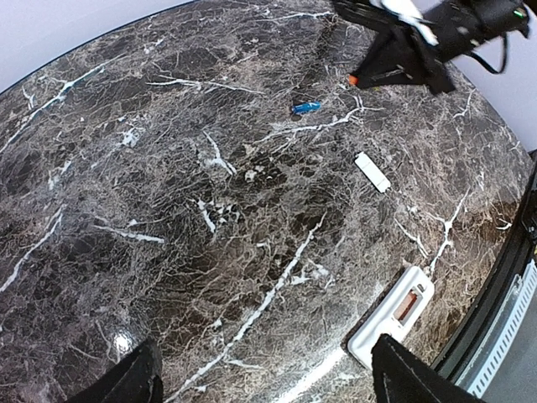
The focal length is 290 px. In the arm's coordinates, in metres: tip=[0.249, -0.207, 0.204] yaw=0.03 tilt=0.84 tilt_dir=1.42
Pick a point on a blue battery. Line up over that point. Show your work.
Blue battery: pixel (308, 107)
Where the gripper would land: (230, 332)
Offset right in the image ≈ 0.098 m
Offset up in the image ≈ 0.283 m
Image right, in the arm's axes = (cos(yaw), sin(yaw)) = (cos(0.03), sin(0.03)) = (1.000, 0.030)
Image up, in the arm's axes = (-sin(yaw), cos(yaw)) = (-0.030, 1.000)
Move = offset right × image right + offset up × image up = 0.098 × (1.000, 0.030) + 0.283 × (-0.030, 1.000) = (0.090, 0.286) m
New position = tip + move = (0.249, -0.207) + (0.090, 0.286) = (0.339, 0.079) m
Distance to move = √(0.090² + 0.286²) = 0.300 m
Lined up before the move (within 0.02 m)? 0.300 ≥ 0.02, so no
